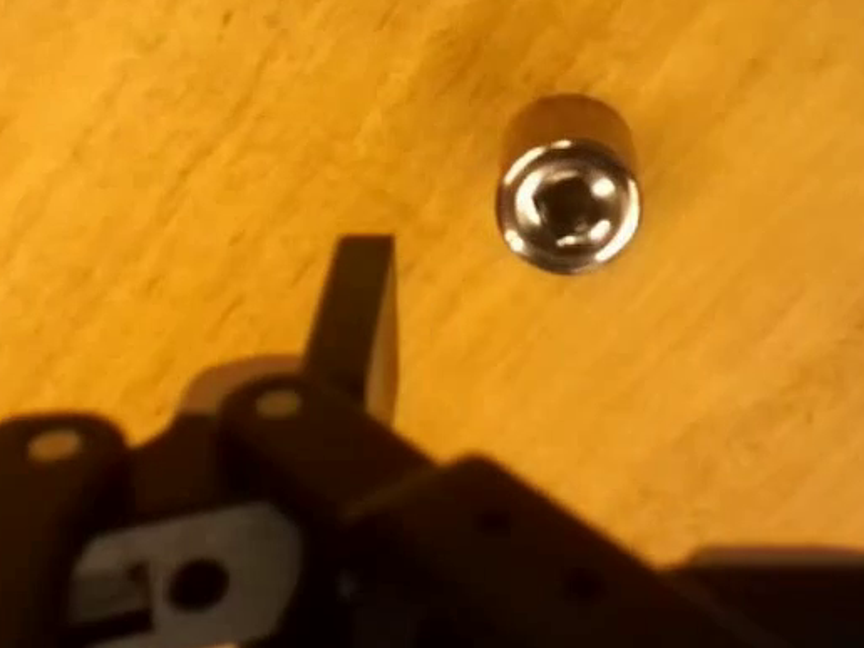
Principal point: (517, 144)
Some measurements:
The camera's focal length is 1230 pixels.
where is the cylindrical metal socket relative to the camera? answer as x, y, z in millimetres, using x right, y down, z forward. [9, 7, 220]
